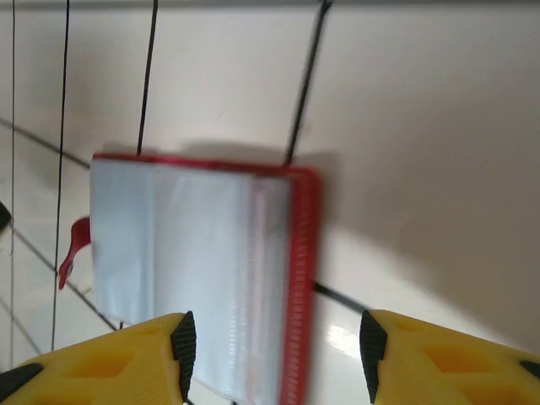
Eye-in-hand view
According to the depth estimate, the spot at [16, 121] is thirty centimetres from the camera.
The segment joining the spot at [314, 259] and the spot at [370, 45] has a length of eight centimetres.
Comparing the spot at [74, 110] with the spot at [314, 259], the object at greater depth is the spot at [74, 110].
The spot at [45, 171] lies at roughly twenty-seven centimetres from the camera.
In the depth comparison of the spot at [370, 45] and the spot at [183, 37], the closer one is the spot at [370, 45].
